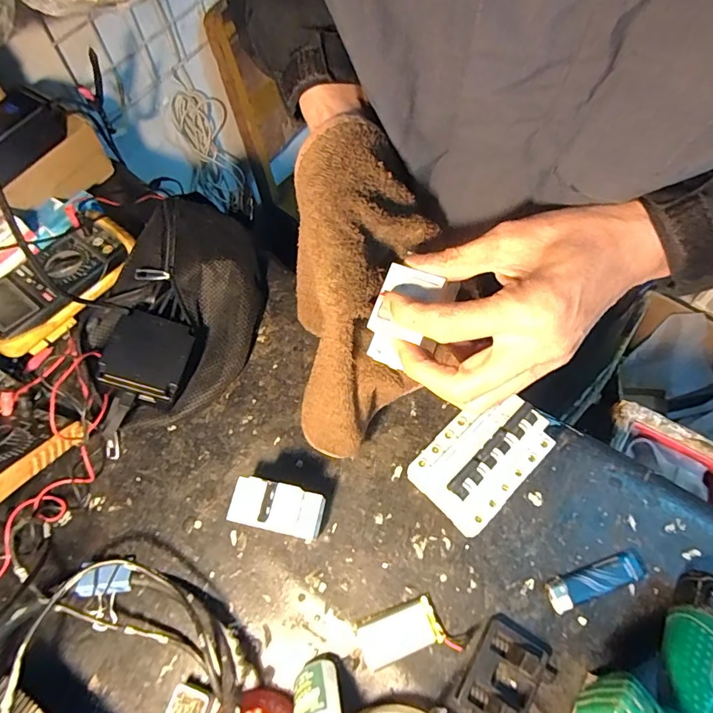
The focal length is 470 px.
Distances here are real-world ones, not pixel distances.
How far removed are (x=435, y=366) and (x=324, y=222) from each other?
0.348ft

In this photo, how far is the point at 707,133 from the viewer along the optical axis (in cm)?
21.8

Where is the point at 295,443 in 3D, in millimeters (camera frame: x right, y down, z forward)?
(-62, 88, 478)

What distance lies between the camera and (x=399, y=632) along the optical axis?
402 millimetres

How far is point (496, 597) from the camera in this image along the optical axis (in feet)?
1.355

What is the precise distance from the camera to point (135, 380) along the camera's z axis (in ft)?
1.433

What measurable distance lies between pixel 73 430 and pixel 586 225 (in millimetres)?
480

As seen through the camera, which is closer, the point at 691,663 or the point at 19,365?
the point at 691,663

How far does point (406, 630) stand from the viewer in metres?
0.403

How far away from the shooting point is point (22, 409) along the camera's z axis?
1.530ft

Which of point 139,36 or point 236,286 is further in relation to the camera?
point 139,36

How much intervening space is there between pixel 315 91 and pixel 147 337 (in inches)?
11.26

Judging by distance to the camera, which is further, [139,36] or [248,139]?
[248,139]

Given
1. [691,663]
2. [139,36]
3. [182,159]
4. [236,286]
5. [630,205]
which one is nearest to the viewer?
[630,205]

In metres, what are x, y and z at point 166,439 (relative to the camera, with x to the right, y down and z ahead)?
(-0.197, 0.086, 0.484)

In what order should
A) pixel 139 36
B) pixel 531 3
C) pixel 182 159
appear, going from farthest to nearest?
pixel 182 159
pixel 139 36
pixel 531 3

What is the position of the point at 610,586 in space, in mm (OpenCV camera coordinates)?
(212, 193, 406)

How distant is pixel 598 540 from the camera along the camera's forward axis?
42.9 cm

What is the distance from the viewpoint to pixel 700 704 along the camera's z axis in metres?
0.315

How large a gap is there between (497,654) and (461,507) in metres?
0.121

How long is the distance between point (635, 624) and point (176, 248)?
0.557 meters

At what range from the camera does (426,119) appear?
0.991 ft

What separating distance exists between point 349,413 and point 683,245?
0.232m
